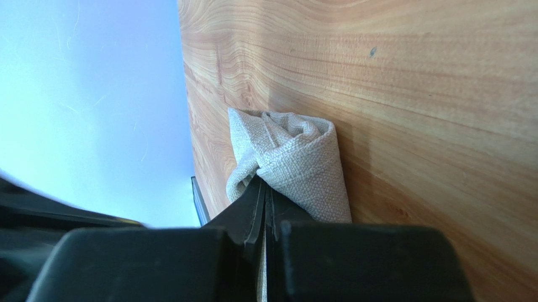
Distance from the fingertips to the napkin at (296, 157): 6 centimeters.
